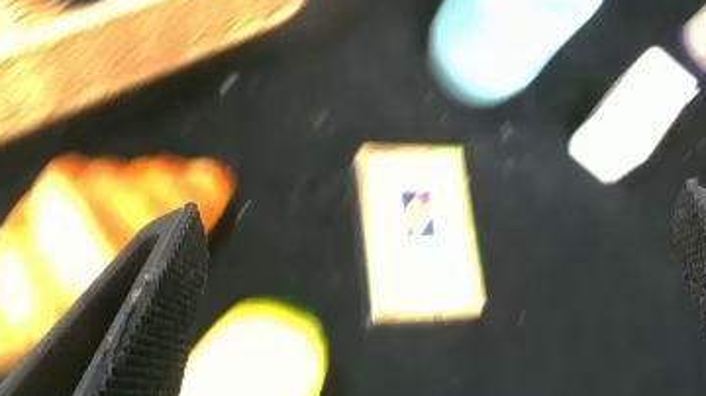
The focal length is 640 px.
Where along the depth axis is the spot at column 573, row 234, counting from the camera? approximately 39.3 cm
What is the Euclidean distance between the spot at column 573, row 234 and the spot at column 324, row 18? approximately 21.2 cm
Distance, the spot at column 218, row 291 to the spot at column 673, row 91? approximately 31.6 cm
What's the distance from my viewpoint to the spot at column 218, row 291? approximately 32.9 cm
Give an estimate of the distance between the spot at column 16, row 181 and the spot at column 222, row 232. approximately 10.5 cm
